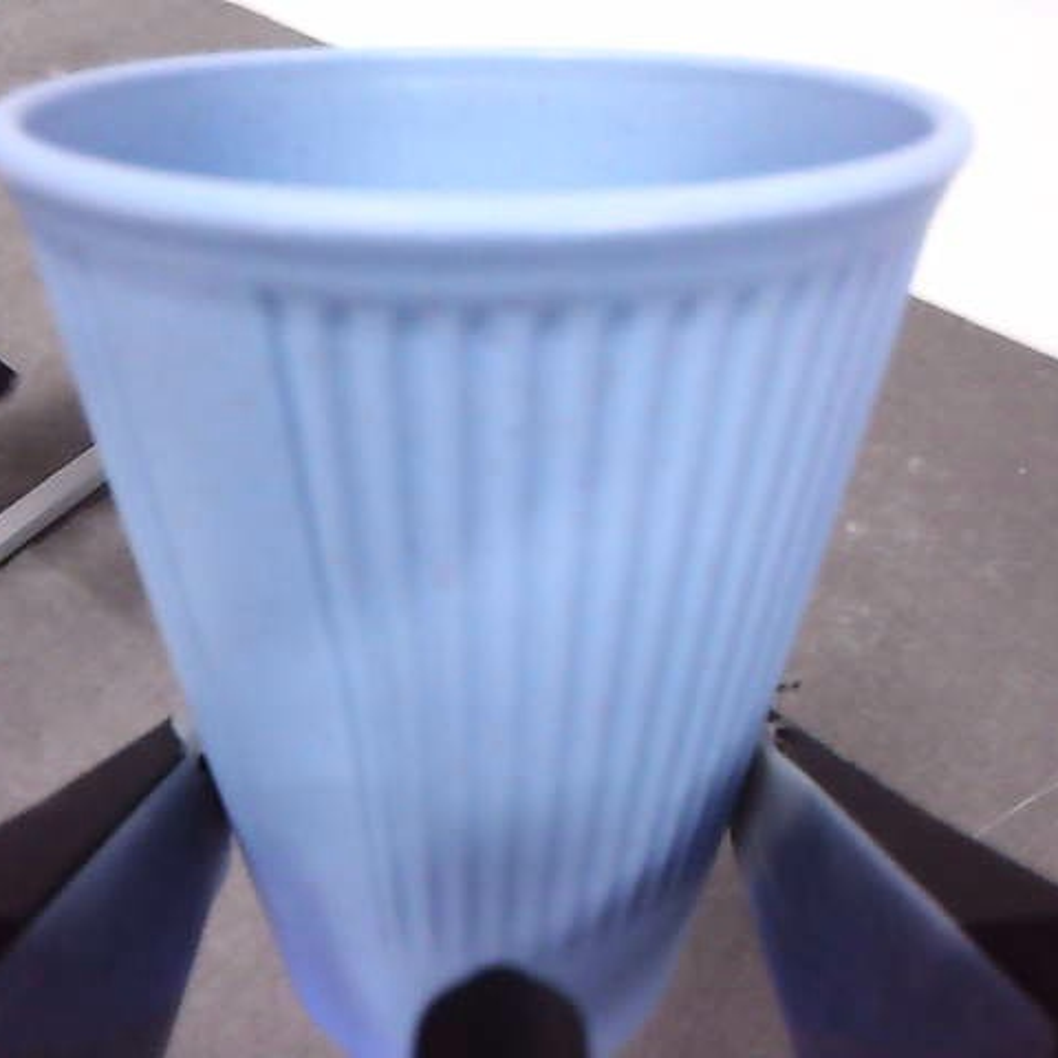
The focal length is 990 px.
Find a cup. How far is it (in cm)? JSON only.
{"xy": [468, 508], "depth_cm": 6.3}
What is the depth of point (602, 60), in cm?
10.3
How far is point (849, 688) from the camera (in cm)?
51.0
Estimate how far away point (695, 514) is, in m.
0.067
